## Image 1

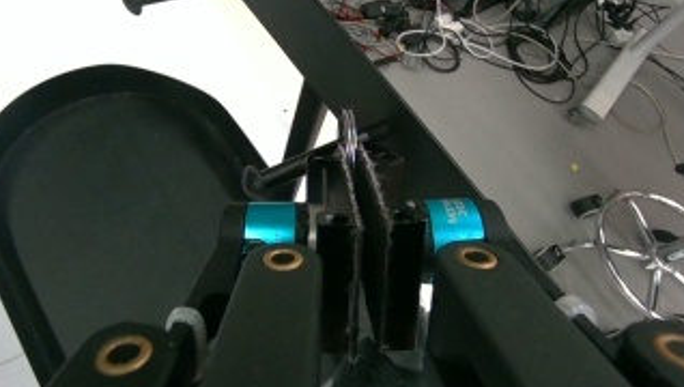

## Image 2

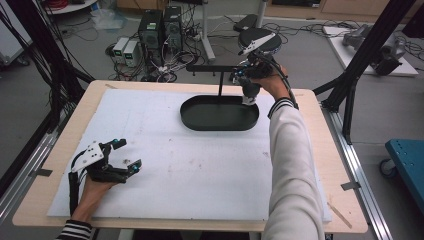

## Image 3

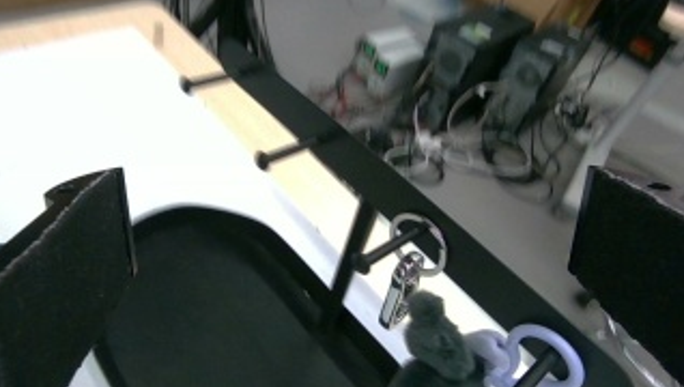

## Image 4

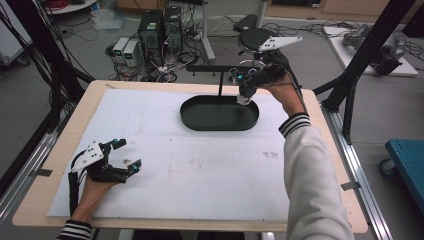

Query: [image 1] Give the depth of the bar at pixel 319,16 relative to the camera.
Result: about 5.0 inches
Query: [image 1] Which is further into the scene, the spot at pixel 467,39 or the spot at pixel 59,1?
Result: the spot at pixel 467,39
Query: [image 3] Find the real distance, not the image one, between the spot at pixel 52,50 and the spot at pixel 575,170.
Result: about 65.5 inches
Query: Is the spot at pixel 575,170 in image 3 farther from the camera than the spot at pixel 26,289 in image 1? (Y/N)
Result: Y
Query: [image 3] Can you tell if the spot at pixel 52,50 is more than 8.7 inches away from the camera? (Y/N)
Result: Y
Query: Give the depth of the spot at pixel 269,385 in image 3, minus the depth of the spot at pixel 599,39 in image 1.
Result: -52.3 inches
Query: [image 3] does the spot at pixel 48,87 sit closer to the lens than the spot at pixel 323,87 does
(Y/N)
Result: Y
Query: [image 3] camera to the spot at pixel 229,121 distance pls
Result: about 20.7 inches
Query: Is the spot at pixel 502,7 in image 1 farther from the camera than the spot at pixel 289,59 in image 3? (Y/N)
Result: N
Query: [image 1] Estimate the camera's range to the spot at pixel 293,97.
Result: about 14.0 inches
